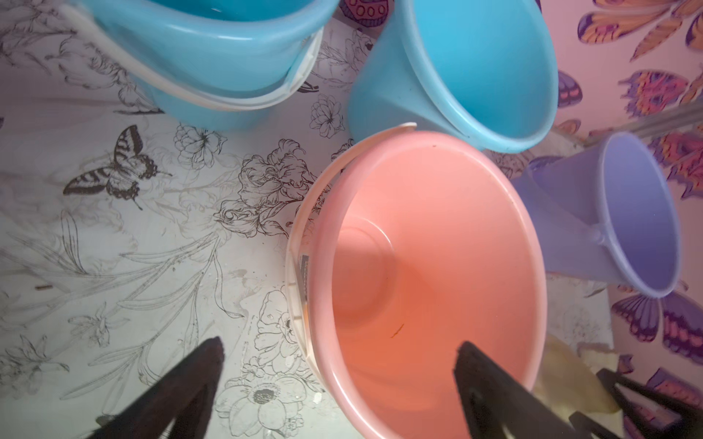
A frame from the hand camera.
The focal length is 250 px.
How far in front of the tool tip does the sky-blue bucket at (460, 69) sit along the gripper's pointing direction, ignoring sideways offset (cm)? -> 32.7 cm
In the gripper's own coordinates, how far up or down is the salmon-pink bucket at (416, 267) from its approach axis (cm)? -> 10.3 cm down
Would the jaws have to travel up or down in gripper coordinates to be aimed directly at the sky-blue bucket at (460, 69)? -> Up
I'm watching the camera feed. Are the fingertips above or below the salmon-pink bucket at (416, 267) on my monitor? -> Below
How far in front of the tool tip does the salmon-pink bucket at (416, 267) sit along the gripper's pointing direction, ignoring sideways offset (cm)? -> 18.1 cm
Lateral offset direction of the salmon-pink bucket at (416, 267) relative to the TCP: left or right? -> Right
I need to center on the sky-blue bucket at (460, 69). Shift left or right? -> Right
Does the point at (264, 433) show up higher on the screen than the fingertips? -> No
